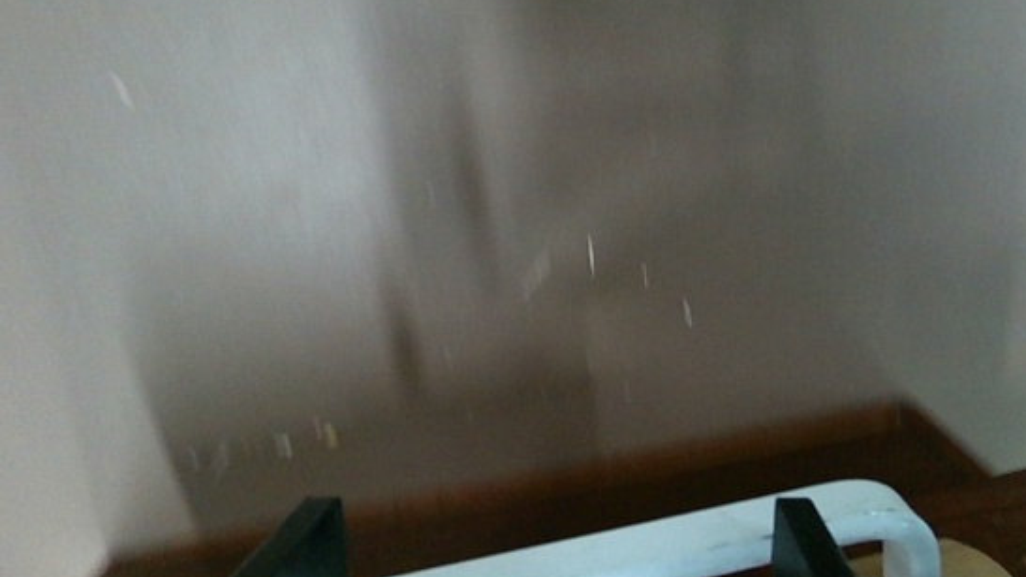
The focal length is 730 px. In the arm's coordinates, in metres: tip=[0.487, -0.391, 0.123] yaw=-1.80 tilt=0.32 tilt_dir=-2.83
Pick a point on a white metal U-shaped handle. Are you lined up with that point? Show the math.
White metal U-shaped handle: at (621, 564)
Spot straight below the gripper: (561, 527)
Error right in the picture ~ 0.011 m
Error up in the picture ~ 0.002 m
Picture right, in the arm's axes = (cos(yaw), sin(yaw)) = (cos(-1.80), sin(-1.80)) = (-0.227, -0.974)
Picture up, in the arm's axes = (-sin(yaw), cos(yaw)) = (0.974, -0.227)
Move = error right * picture right + error up * picture up = 0.011 * (-0.227, -0.974) + 0.002 * (0.974, -0.227) = (-0.001, -0.011) m
Goal = tip + move = (0.487, -0.391) + (-0.001, -0.011) = (0.486, -0.402) m
Distance to move = sqrt((-0.001)**2 + (-0.011)**2) = 0.011 m
Lined up (within 0.02 m)? 0.011 < 0.02, so yes
